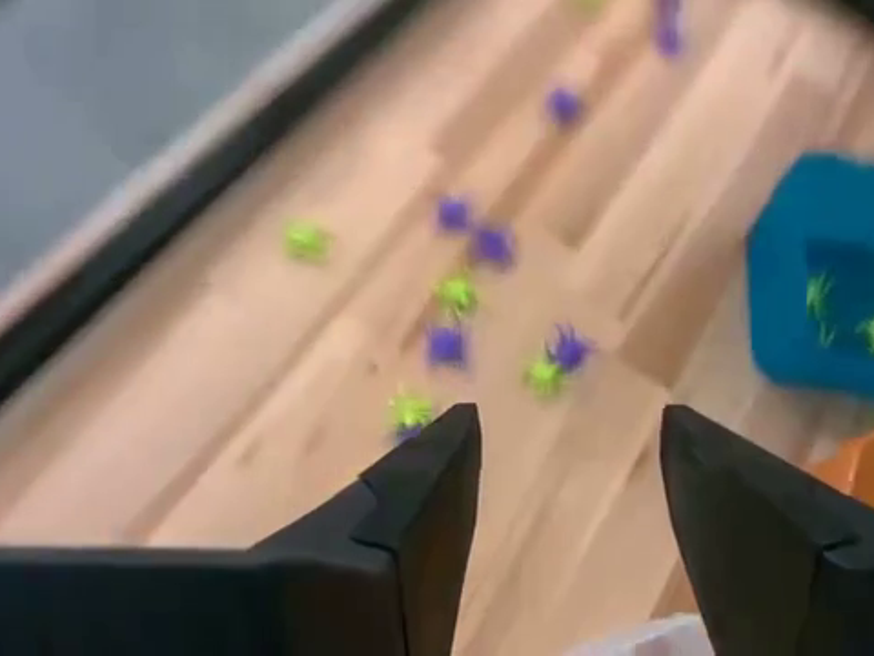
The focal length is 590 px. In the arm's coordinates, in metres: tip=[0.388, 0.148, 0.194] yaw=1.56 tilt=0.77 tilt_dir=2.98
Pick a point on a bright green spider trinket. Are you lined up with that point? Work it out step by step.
Bright green spider trinket: pixel (306, 239)
Where the gripper would land if it went straight down: (487, 531)
Gap right in the picture ≈ -0.108 m
Gap up in the picture ≈ 0.155 m
Picture right, in the arm's axes = (cos(yaw), sin(yaw)) = (cos(1.56), sin(1.56)) = (0.011, 1.000)
Picture up, in the arm's axes = (-sin(yaw), cos(yaw)) = (-1.000, 0.011)
Move = gap right × picture right + gap up × picture up = -0.108 × (0.011, 1.000) + 0.155 × (-1.000, 0.011) = (-0.156, -0.106) m
Goal = tip + move = (0.388, 0.148) + (-0.156, -0.106) = (0.232, 0.042) m
Distance to move = √((-0.156)² + (-0.106)²) = 0.189 m
Lined up (within 0.02 m)? 0.189 ≥ 0.02, so no
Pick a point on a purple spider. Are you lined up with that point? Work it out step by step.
Purple spider: pixel (569, 348)
Where the gripper would land if it went straight down: (487, 531)
Gap right in the picture ≈ 0.044 m
Gap up in the picture ≈ 0.099 m
Picture right, in the arm's axes = (cos(yaw), sin(yaw)) = (cos(1.56), sin(1.56)) = (0.011, 1.000)
Picture up, in the arm's axes = (-sin(yaw), cos(yaw)) = (-1.000, 0.011)
Move = gap right × picture right + gap up × picture up = 0.044 × (0.011, 1.000) + 0.099 × (-1.000, 0.011) = (-0.099, 0.045) m
Goal = tip + move = (0.388, 0.148) + (-0.099, 0.045) = (0.289, 0.193) m
Distance to move = √((-0.099)² + 0.045²) = 0.109 m
Lined up (within 0.02 m)? 0.109 ≥ 0.02, so no
